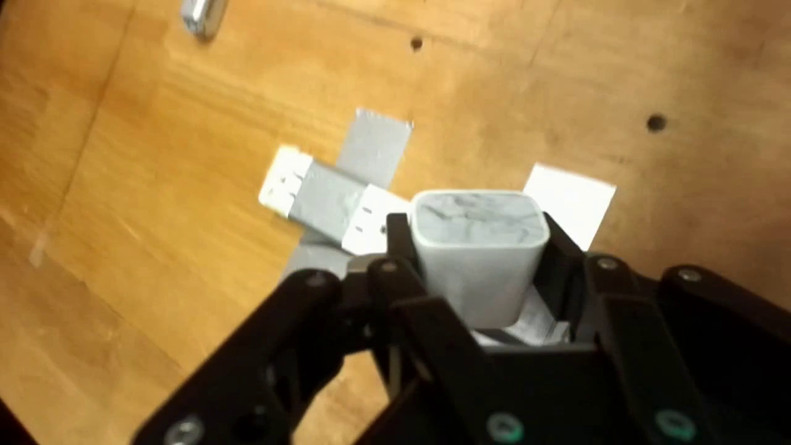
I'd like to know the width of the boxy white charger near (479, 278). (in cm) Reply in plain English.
To grasp the boxy white charger near (479, 278), the gripper must open about 4 centimetres.

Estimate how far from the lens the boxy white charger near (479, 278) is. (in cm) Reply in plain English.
The z-distance from the camera to the boxy white charger near (479, 278) is 15 centimetres.

